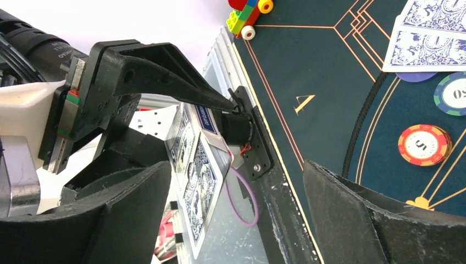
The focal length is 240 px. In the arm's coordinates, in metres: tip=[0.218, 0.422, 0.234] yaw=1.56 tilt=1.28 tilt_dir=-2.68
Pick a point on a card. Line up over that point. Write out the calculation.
Card: pixel (421, 50)
Spot straight below the gripper: (234, 177)
Error right in the picture ≈ 0.050 m
Error up in the picture ≈ 0.130 m
Picture right, in the arm's axes = (cos(yaw), sin(yaw)) = (cos(1.56), sin(1.56)) = (0.011, 1.000)
Picture up, in the arm's axes = (-sin(yaw), cos(yaw)) = (-1.000, 0.011)
Move = error right · picture right + error up · picture up = 0.050 · (0.011, 1.000) + 0.130 · (-1.000, 0.011) = (-0.129, 0.051) m
New position = tip + move = (0.218, 0.422) + (-0.129, 0.051) = (0.089, 0.473) m
Distance to move = √((-0.129)² + 0.051²) = 0.139 m
Already lined up (within 0.02 m)? 0.139 ≥ 0.02, so no
